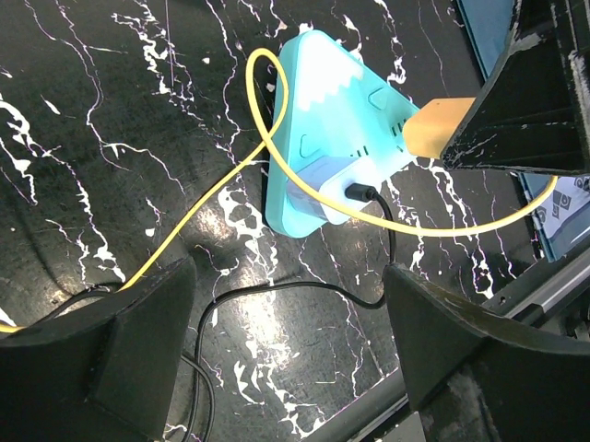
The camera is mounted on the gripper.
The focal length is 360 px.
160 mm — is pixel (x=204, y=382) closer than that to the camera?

nope

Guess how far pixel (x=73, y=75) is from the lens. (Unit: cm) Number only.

22.3

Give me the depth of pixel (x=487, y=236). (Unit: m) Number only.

0.349

